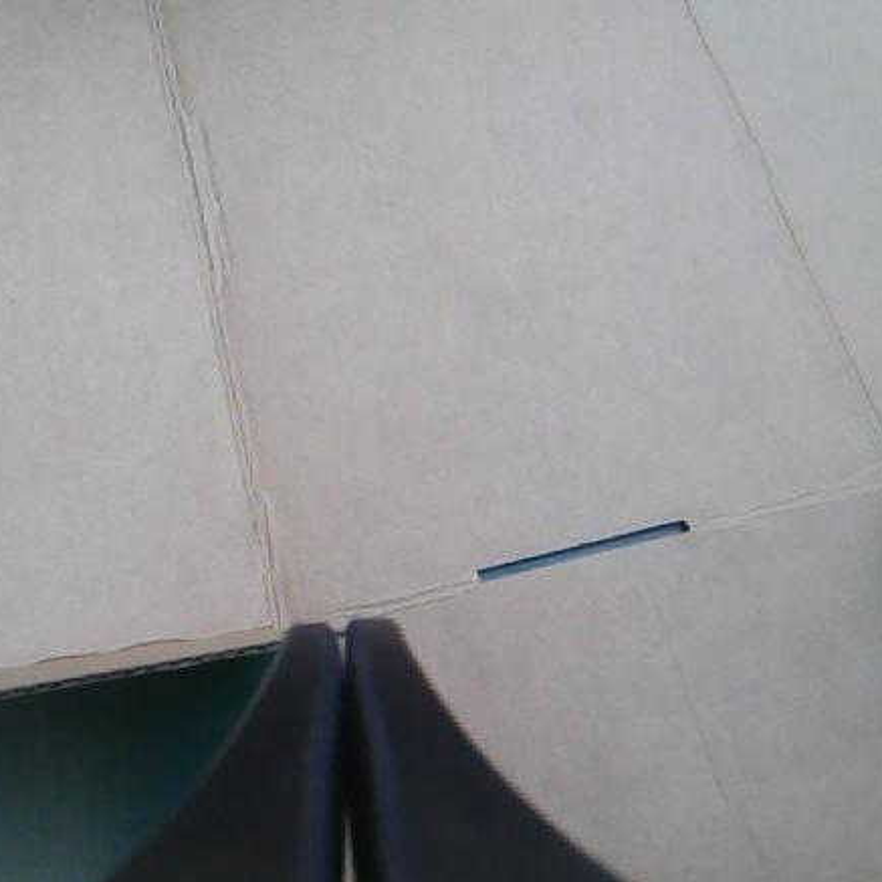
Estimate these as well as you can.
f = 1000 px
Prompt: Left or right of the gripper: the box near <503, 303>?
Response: Right

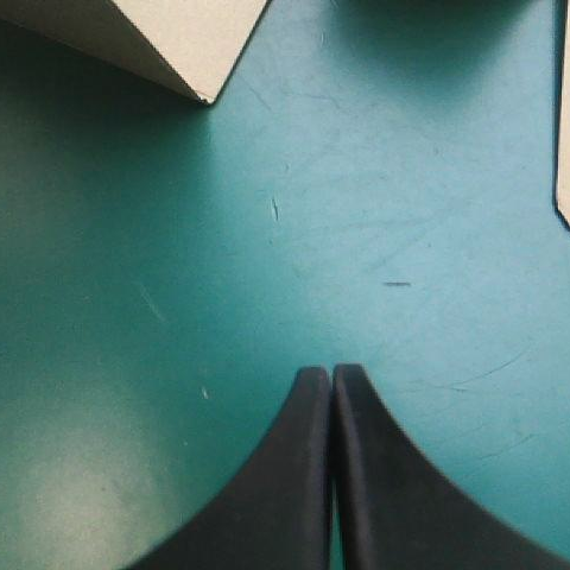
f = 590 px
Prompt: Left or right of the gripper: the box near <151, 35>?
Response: Left

